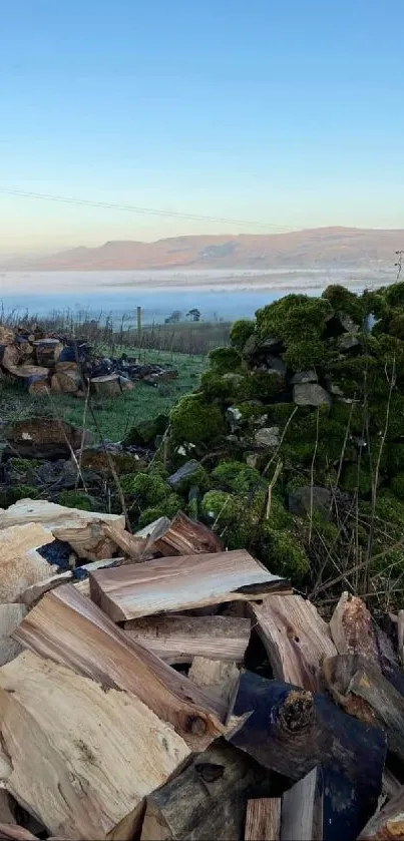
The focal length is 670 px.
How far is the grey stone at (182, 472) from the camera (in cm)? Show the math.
Edge pixels: (170, 486), (198, 461)
True size ≈ 26.0 cm
Size in the image = √((198 − 170)² + (486 − 461)²) = 38 px
Depth = focal length × true size ÷ size in the image = 670 × 26.0 ÷ 38 = 458.4 cm
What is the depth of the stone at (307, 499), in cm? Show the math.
Edge pixels: (287, 501), (331, 501)
True size ≈ 30.0 cm
Size in the image = 331 − 287 = 44 px
Depth = focal length × true size ÷ size in the image = 670 × 30.0 ÷ 44 = 456.8 cm
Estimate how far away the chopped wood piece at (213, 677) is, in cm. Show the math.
Edge pixels: (191, 662), (236, 687)
True size ≈ 19.2 cm
Size in the image = √((236 − 191)² + (687 − 662)²) = 51 px
Depth = focal length × true size ÷ size in the image = 670 × 19.2 ÷ 51 = 252.2 cm
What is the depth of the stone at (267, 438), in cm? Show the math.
Edge pixels: (254, 436), (279, 436)
True size ≈ 20.5 cm
Size in the image = 279 − 254 = 25 px
Depth = focal length × true size ÷ size in the image = 670 × 20.5 ÷ 25 = 549.4 cm
